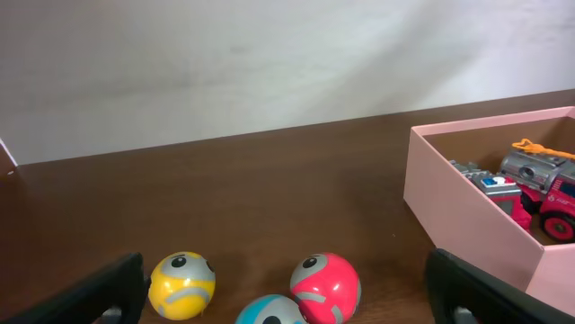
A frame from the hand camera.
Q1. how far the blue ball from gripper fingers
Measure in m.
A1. Approx. 0.129 m.

